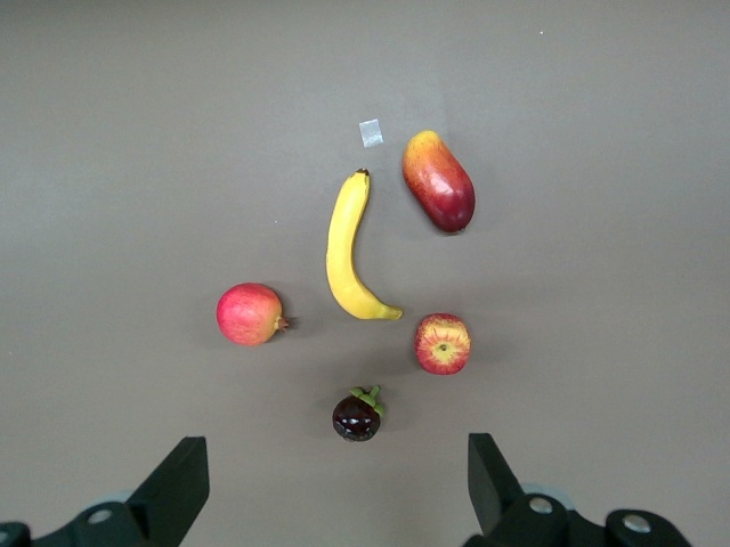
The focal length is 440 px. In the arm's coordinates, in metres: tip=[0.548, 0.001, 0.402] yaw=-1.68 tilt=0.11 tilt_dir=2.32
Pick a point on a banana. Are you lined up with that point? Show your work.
Banana: at (348, 246)
Going straight down, the gripper lands at: (382, 273)
Offset right in the picture ≈ -0.039 m
Offset up in the picture ≈ 0.038 m
Picture right, in the arm's axes = (cos(yaw), sin(yaw)) = (cos(-1.68), sin(-1.68)) = (-0.109, -0.994)
Picture up, in the arm's axes = (-sin(yaw), cos(yaw)) = (0.994, -0.109)
Move = offset right × picture right + offset up × picture up = -0.039 × (-0.109, -0.994) + 0.038 × (0.994, -0.109) = (0.042, 0.035) m
Goal = tip + move = (0.548, 0.001) + (0.042, 0.035) = (0.590, 0.036) m
Distance to move = √(0.042² + 0.035²) = 0.055 m
Lined up (within 0.02 m)? 0.055 ≥ 0.02, so no
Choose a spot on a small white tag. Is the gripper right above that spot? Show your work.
Small white tag: at (372, 132)
Going straight down, the gripper lands at: (382, 273)
Offset right in the picture ≈ -0.011 m
Offset up in the picture ≈ 0.174 m
Picture right, in the arm's axes = (cos(yaw), sin(yaw)) = (cos(-1.68), sin(-1.68)) = (-0.109, -0.994)
Picture up, in the arm's axes = (-sin(yaw), cos(yaw)) = (0.994, -0.109)
Move = offset right × picture right + offset up × picture up = -0.011 × (-0.109, -0.994) + 0.174 × (0.994, -0.109) = (0.174, -0.008) m
Goal = tip + move = (0.548, 0.001) + (0.174, -0.008) = (0.722, -0.007) m
Distance to move = √(0.174² + (-0.008)²) = 0.174 m
Lined up (within 0.02 m)? 0.174 ≥ 0.02, so no
